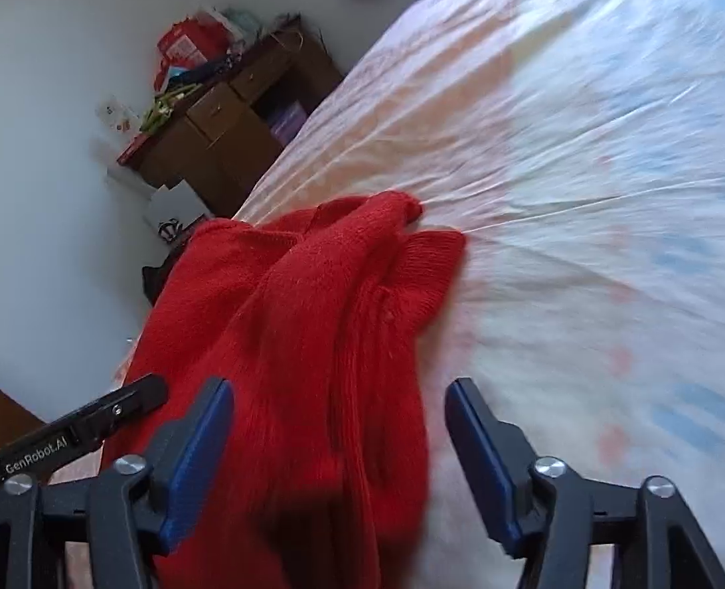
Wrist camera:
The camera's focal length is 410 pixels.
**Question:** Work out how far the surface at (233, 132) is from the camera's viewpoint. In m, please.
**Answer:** 1.546 m

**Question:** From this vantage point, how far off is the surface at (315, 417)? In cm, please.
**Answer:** 12.6 cm

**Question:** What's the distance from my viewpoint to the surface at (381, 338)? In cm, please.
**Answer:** 14.9 cm

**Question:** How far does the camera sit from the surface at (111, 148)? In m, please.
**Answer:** 1.638 m

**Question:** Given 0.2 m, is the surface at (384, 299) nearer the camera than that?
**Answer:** Yes

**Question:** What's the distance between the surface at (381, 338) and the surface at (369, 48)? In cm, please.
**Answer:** 230.1 cm

